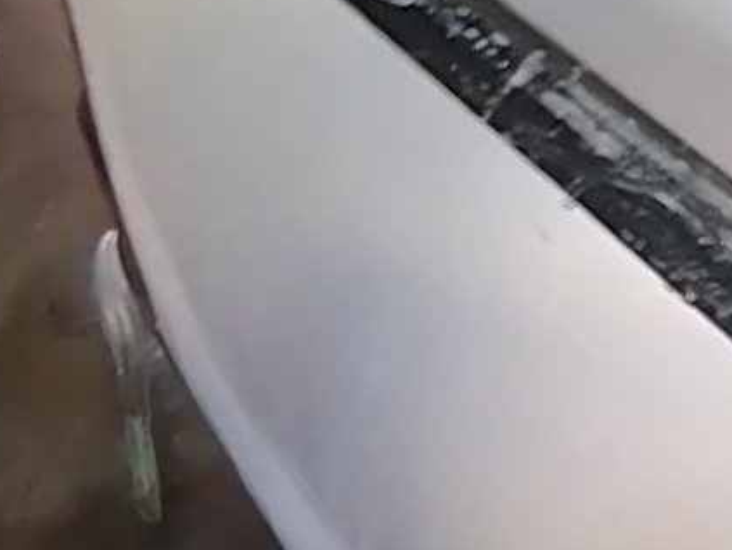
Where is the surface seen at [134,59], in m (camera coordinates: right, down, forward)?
(-0.139, -0.129, 0.635)

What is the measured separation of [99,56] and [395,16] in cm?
33.0

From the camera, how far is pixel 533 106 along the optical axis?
0.355 meters

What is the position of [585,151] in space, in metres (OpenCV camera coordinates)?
(0.067, -0.038, 0.343)

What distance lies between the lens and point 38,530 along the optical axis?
5.697 feet

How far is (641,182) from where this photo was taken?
332 millimetres

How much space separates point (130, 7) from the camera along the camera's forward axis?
0.604 metres

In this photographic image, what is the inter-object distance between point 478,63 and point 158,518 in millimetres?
1488

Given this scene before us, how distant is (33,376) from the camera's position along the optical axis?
6.388ft

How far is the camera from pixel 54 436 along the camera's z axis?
6.014 ft

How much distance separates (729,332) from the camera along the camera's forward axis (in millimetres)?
315

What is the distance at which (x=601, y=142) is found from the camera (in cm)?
34.1

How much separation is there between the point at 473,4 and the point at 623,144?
76mm

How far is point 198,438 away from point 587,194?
1486mm

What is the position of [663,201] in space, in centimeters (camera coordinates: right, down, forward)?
(8.7, -2.1, 32.7)

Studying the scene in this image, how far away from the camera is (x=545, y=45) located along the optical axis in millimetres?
358
